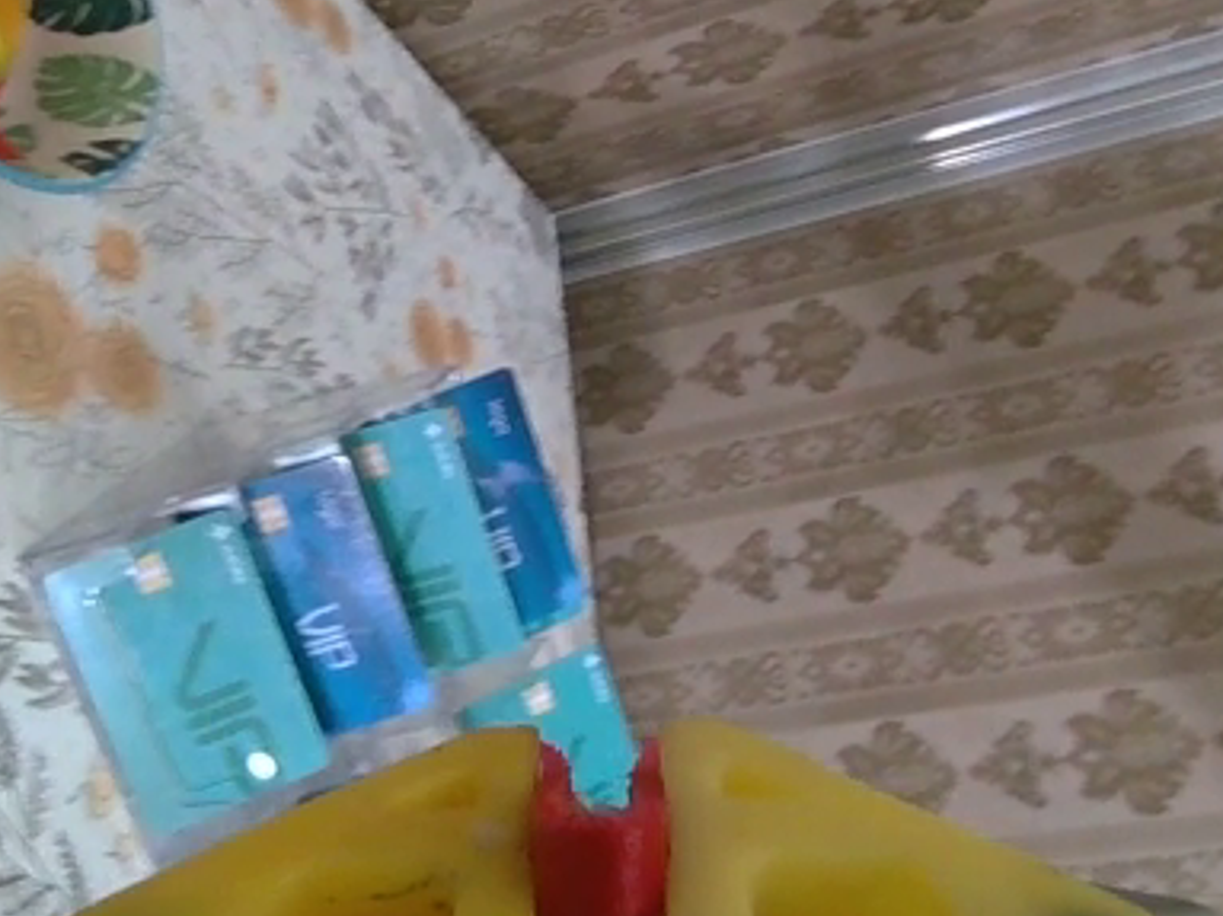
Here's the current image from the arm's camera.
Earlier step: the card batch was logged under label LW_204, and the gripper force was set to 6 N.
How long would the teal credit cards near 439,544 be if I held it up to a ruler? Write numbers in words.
eight centimetres
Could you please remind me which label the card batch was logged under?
The card batch was logged under label LW_204.
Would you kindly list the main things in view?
Cards, floral-patterned surface, patterned wallpaper, silvery strip, yellow-and-red gripper
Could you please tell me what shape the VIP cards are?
The cards are flat rectangles with rounded corners.
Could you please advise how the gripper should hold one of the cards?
Gently, by its edges, without bending
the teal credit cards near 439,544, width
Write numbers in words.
three centimetres
